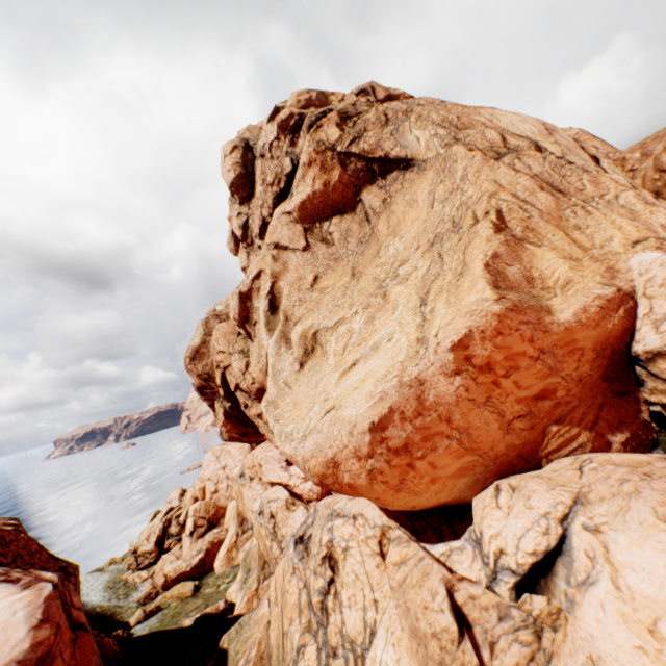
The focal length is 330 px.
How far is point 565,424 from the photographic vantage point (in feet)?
32.0

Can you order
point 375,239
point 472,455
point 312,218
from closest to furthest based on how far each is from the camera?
point 472,455 < point 375,239 < point 312,218

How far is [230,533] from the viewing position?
36.0 m

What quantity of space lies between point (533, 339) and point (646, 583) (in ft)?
17.5

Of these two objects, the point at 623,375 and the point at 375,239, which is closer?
the point at 623,375

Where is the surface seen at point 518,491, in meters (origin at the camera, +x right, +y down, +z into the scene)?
(4.90, 4.19, 8.79)

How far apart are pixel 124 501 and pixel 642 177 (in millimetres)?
92402

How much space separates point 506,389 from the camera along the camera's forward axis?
30.8 ft

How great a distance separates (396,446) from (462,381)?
2531mm

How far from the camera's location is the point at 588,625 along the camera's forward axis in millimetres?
6402

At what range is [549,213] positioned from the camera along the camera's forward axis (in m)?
11.7

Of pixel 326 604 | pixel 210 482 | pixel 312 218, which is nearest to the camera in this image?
pixel 326 604

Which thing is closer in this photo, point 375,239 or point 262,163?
point 375,239

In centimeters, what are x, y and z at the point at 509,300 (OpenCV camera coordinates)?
(470, -87, 888)

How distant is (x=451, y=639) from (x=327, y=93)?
86.0 feet

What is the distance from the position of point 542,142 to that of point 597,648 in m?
19.7

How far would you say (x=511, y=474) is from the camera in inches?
396

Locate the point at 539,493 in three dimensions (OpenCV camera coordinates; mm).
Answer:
(4967, 3866, 8008)

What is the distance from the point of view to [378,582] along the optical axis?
10117 mm

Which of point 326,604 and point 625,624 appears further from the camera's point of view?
point 326,604

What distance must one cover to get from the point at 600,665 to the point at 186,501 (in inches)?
1917

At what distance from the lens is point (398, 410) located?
910 cm

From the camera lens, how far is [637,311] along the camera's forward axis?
970cm
